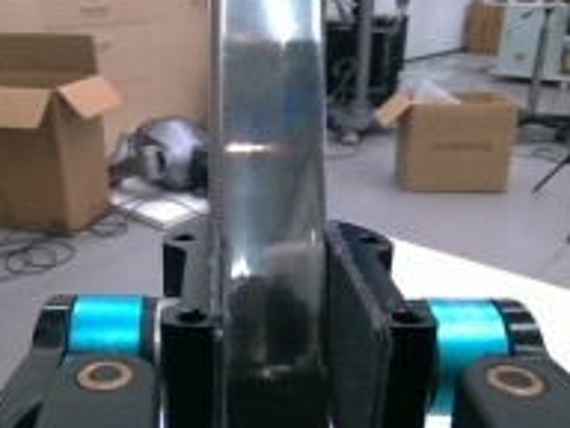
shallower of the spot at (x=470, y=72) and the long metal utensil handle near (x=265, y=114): The long metal utensil handle near (x=265, y=114).
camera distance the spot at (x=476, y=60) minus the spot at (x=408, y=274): 14 ft.
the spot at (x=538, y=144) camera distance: 11 ft.
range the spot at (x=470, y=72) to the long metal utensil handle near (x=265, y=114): 15 ft.
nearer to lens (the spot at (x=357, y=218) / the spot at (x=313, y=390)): The spot at (x=313, y=390).
